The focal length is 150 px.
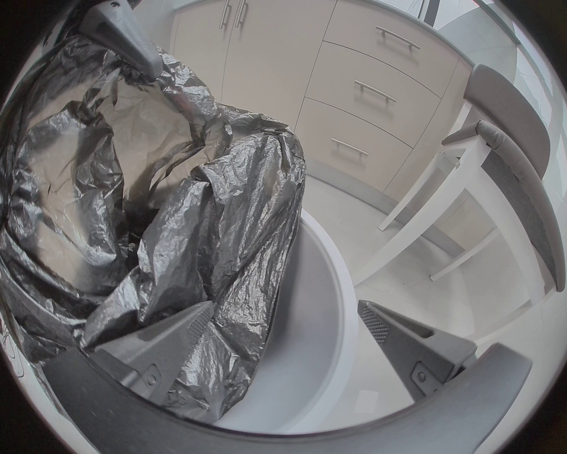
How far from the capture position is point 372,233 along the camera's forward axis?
1.855 feet

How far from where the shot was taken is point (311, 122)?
20.11 inches

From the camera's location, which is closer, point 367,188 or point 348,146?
point 348,146

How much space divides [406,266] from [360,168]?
438 mm

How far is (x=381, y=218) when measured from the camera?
0.661 metres

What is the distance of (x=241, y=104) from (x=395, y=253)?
2.485ft

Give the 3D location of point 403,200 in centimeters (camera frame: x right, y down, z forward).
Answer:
(44.6, -10.1, 47.6)

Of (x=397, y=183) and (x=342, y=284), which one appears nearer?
(x=342, y=284)

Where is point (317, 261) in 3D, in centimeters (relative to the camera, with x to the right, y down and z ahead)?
(3.2, 3.2, 14.0)

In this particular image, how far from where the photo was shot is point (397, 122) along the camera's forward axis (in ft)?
1.290

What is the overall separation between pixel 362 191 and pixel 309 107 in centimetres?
43.1

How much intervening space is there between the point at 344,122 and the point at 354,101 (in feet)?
0.279

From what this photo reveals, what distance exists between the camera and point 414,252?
566mm

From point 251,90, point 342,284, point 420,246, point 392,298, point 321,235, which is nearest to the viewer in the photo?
point 342,284

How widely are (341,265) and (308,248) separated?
3.9 centimetres

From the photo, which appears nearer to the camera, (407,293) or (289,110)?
(407,293)

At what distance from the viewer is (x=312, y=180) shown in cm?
70.7

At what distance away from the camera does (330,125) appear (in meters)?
0.496

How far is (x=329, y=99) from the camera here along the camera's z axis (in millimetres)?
432

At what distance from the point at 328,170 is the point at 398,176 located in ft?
0.983

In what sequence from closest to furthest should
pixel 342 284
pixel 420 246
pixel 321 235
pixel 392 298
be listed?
pixel 342 284 → pixel 321 235 → pixel 392 298 → pixel 420 246

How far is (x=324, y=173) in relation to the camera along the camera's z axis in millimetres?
676

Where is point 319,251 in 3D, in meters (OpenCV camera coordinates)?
(0.033, 0.022, 0.138)
